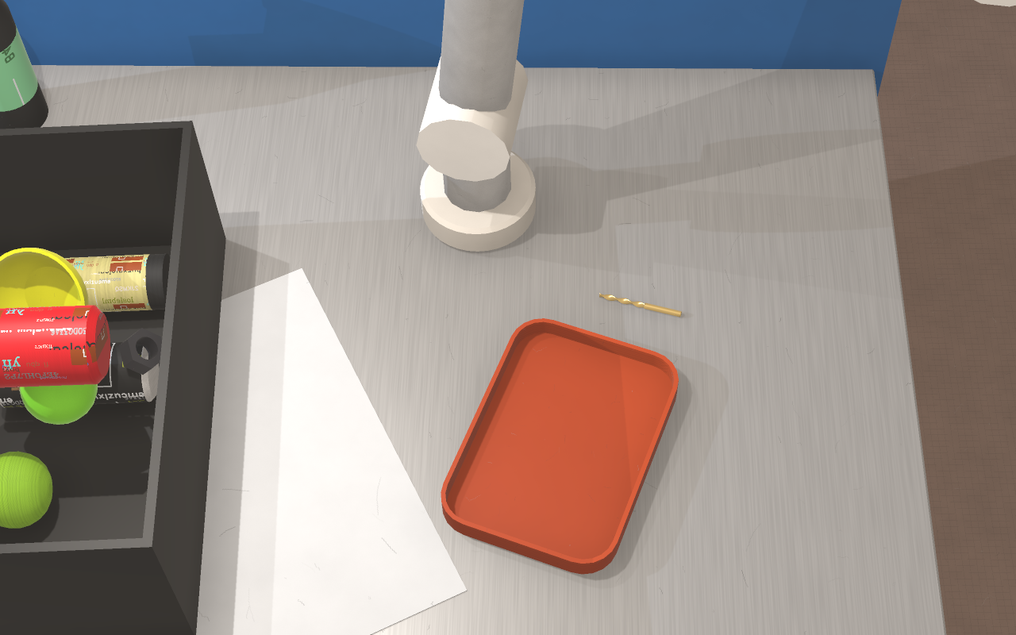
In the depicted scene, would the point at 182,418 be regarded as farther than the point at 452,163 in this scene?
No

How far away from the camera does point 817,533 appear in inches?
52.74

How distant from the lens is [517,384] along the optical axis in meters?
1.42

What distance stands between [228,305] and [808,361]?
52.7 cm

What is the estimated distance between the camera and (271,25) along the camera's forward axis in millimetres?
1593

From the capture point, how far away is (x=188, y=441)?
1305 millimetres

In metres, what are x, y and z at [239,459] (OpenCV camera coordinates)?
(-0.232, 0.122, 1.391)

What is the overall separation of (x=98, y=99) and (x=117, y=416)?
1.237 ft

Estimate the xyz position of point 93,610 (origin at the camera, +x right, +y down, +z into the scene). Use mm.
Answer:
(-321, 227, 1248)

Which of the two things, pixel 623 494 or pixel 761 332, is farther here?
pixel 761 332

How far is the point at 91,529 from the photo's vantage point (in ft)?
4.44

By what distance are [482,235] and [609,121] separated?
0.664ft

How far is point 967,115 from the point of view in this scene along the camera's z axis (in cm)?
237.7

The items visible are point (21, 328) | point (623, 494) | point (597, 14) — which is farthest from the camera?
point (597, 14)

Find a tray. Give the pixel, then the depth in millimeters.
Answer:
[560,445], 1388 millimeters

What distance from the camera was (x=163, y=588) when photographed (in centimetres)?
121.9

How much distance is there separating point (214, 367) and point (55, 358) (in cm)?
20.6

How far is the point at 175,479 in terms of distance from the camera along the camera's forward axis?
1250 mm
